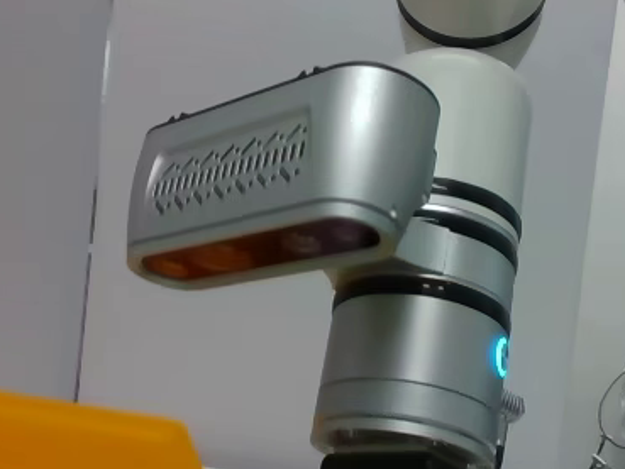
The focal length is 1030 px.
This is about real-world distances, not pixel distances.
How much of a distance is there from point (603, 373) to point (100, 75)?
201.2 cm

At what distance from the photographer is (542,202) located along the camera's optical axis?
31.31 inches

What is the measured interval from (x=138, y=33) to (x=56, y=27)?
86 millimetres

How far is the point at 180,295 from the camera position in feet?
2.787

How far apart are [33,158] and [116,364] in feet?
0.644

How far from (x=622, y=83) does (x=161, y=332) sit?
198.5cm

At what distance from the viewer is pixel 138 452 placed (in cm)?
48.0

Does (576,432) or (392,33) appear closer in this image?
(392,33)

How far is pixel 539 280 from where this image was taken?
2.615ft

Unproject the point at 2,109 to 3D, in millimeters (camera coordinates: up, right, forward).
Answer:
(86, -213, 723)

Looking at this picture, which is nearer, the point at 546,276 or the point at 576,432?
the point at 546,276

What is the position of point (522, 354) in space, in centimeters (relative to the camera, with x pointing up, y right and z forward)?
(-9.4, 16.4, 80.1)

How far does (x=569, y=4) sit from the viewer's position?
2.585ft

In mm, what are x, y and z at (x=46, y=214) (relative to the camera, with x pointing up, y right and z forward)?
(15, -203, 797)

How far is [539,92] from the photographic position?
31.22 inches

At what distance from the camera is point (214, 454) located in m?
0.852

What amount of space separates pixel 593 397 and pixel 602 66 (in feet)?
6.389

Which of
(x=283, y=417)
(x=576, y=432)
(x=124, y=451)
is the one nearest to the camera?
(x=124, y=451)

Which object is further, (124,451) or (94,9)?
(94,9)

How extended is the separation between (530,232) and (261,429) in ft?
0.884

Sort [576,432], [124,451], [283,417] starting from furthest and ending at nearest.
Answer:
1. [576,432]
2. [283,417]
3. [124,451]

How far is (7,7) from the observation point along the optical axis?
717 mm

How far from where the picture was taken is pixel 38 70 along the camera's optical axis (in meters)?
0.762
